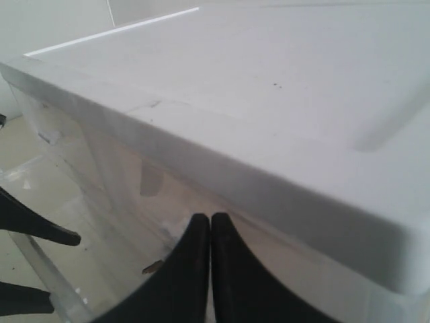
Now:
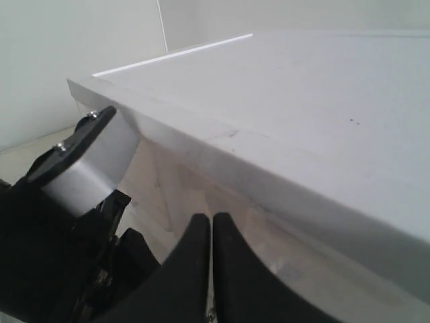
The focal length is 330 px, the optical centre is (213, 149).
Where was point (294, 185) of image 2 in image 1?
[205, 149]
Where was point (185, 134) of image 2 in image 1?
[107, 107]
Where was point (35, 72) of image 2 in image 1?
out of view
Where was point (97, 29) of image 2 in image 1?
[40, 9]
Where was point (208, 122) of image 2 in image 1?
[132, 94]
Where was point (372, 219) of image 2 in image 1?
[271, 175]
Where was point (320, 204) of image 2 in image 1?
[229, 166]
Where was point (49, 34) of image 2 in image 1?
out of view
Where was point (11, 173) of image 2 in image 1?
out of view
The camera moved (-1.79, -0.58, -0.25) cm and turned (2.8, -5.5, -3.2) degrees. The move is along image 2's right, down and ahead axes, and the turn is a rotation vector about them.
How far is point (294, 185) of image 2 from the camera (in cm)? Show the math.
In image 1: (205, 149)
Lens distortion: small
Corrected for the turn = (205, 149) rotated by (-2.8, 5.5, 3.2) degrees = (236, 166)
Parallax in x = 236 - 294 = -58 px
Pixels from centre = 236 - 213 = 23 px
Depth = (focal length × move right - pixels from centre × move ahead) / parallax = (330 × (-1.79) - 23 × (-0.25)) / (-58) = (-590.7 - (-5.75)) / (-58) = -584.95 / (-58) = 10.1 cm
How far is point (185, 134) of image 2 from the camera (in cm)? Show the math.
In image 1: (107, 107)
Lens distortion: small
Corrected for the turn = (107, 107) rotated by (-2.8, 5.5, 3.2) degrees = (143, 119)
Parallax in x = 143 - 185 = -42 px
Pixels from centre = 143 - 213 = -70 px
Depth = (focal length × move right - pixels from centre × move ahead) / parallax = (330 × (-1.79) - (-70) × (-0.25)) / (-42) = (-590.7 - 17.5) / (-42) = -608.2 / (-42) = 14.5 cm
